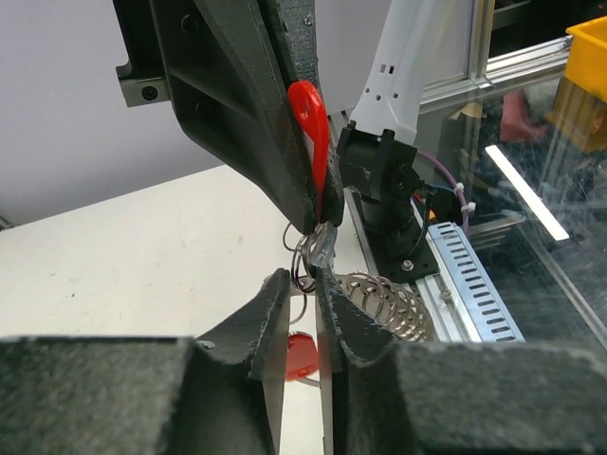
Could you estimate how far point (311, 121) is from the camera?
9.7cm

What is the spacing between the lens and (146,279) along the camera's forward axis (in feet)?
1.80

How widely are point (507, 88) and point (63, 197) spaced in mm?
884

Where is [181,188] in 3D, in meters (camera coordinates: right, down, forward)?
(-0.223, -0.079, 0.678)

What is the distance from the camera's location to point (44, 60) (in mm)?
576

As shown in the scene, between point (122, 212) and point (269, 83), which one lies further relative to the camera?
point (122, 212)

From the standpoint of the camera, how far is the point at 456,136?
59.1cm

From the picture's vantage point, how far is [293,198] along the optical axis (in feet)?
0.35

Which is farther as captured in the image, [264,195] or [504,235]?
[264,195]

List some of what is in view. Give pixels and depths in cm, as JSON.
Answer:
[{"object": "red key", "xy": [309, 123], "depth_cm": 9.7}]

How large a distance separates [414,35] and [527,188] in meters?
0.26

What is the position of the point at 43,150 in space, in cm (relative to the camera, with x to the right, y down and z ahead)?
(-48.7, -15.2, 68.7)

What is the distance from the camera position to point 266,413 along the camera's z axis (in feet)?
0.22

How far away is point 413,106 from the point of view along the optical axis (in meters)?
0.38

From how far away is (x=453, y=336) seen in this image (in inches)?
15.04

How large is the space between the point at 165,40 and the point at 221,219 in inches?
18.90

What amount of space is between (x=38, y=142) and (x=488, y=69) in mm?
841

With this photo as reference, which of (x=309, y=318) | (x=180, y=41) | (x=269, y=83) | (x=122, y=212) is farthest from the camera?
(x=122, y=212)
